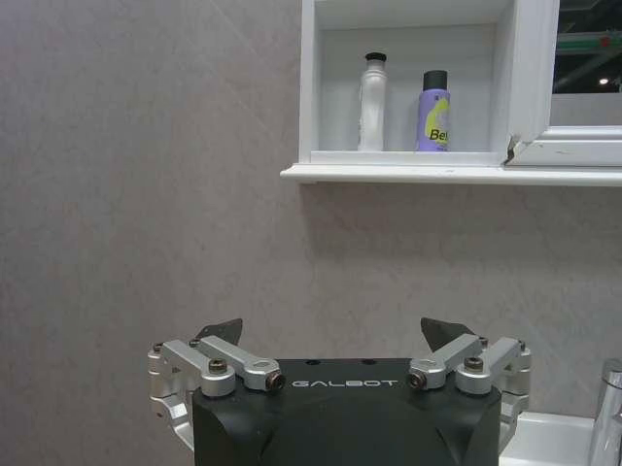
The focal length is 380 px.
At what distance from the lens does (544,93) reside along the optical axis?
0.468m

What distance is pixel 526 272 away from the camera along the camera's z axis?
1.949ft

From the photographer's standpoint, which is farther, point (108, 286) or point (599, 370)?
point (108, 286)

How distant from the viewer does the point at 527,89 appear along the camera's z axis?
1.547 ft

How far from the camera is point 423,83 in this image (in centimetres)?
55.8

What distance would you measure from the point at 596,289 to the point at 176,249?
0.693 m

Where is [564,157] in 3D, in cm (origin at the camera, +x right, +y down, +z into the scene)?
(31.2, -9.9, 47.1)

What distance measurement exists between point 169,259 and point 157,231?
0.055 m

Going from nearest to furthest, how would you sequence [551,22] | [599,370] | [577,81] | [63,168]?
[551,22] < [577,81] < [599,370] < [63,168]

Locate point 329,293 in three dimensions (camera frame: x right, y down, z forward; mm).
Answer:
(27, 96, 648)

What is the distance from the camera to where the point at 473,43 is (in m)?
0.578

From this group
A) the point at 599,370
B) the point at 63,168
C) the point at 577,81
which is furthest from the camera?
the point at 63,168

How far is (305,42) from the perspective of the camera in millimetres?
521

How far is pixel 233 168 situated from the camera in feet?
2.148

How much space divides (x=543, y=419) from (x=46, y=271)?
915mm

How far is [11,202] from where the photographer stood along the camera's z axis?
719 mm

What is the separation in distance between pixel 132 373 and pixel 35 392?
0.737ft

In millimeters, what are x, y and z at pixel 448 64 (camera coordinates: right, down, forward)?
(209, -269, 587)

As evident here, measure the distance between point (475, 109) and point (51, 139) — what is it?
0.745 meters

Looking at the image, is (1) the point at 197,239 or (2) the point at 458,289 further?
(1) the point at 197,239

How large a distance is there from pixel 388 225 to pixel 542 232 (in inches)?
9.30

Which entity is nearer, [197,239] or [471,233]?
[471,233]

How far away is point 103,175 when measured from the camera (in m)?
0.688
